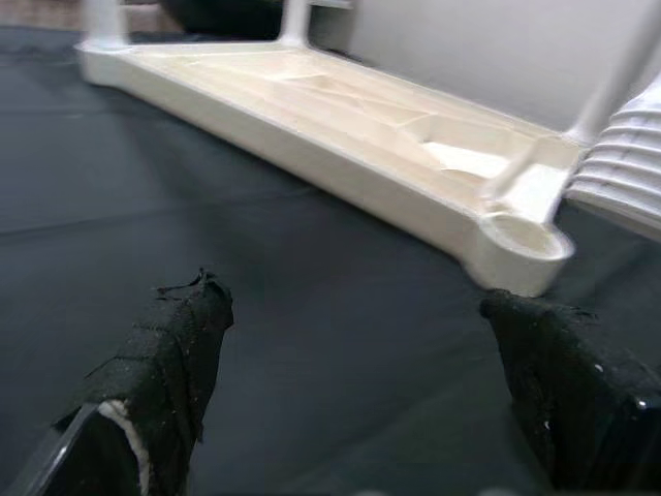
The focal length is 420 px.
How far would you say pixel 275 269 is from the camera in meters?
0.260

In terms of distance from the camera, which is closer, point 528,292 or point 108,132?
point 528,292

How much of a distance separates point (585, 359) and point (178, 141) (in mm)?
387

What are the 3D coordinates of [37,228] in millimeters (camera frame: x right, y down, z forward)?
(-179, -10, 249)

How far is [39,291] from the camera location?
0.691 ft

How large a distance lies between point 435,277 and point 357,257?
0.054 metres

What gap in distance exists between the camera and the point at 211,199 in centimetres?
31.4

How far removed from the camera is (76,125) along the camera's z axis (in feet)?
1.218

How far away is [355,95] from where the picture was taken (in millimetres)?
539

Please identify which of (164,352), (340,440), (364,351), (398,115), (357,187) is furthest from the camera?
(398,115)

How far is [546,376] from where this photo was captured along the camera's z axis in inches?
3.04

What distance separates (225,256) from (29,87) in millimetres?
333

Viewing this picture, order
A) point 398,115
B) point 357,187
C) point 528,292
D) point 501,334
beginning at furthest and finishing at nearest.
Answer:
point 398,115 > point 357,187 > point 528,292 > point 501,334

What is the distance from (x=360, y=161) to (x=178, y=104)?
21.9 cm

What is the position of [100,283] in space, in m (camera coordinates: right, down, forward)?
(-0.126, 0.020, 0.223)

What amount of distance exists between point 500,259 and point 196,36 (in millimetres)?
698

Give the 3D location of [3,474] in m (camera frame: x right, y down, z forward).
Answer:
(-0.113, 0.078, 0.142)

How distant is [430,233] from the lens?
31.5 cm

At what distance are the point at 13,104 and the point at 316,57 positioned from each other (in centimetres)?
42.6

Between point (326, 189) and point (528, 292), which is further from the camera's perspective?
point (326, 189)

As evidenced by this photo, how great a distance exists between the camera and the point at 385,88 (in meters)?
0.581

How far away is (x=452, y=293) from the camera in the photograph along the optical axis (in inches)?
10.61

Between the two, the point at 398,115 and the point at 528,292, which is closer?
the point at 528,292
